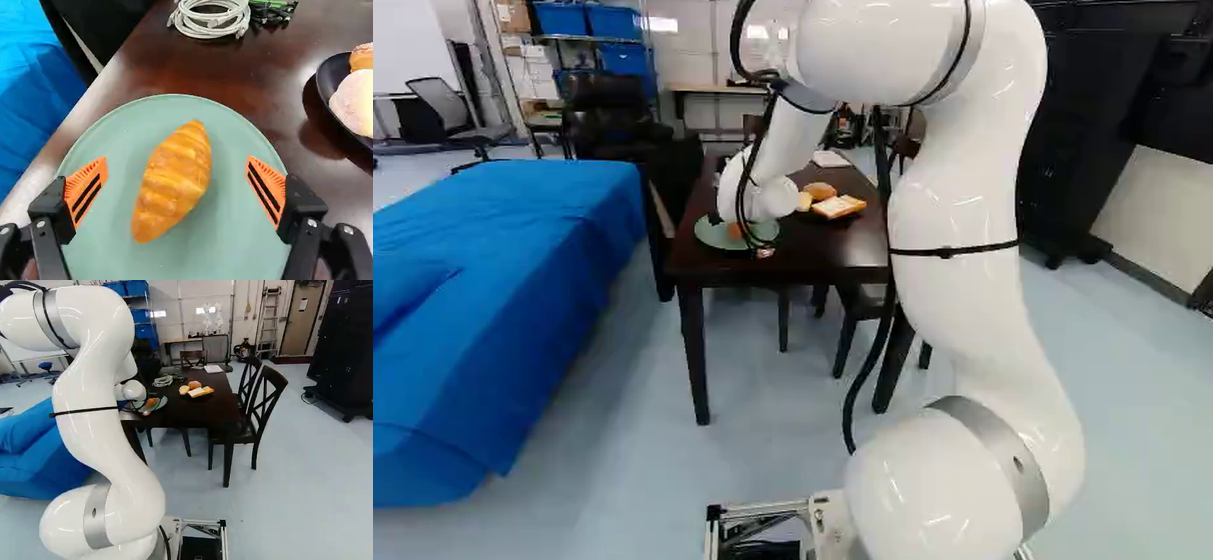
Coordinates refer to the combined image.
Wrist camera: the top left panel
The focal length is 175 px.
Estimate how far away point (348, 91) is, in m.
0.224
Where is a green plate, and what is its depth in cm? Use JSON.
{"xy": [228, 231], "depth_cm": 17.0}
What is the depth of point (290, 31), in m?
0.400
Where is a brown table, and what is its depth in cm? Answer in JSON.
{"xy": [337, 23], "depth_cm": 42.1}
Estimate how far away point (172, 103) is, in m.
0.260
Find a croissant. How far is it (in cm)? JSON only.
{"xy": [172, 184], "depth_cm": 16.2}
